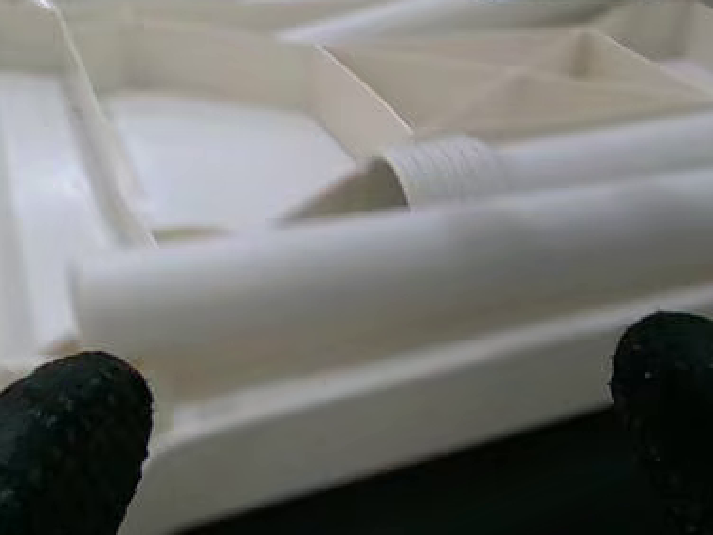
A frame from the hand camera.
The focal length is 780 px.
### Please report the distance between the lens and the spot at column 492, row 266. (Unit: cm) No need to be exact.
20 centimetres

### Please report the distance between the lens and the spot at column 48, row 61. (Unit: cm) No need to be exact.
38 centimetres

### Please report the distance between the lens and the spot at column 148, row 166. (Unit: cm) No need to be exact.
31 centimetres

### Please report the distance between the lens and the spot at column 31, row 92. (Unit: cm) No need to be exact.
36 centimetres

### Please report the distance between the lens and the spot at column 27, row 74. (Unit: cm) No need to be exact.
38 centimetres

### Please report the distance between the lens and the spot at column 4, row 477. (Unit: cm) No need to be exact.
7 centimetres

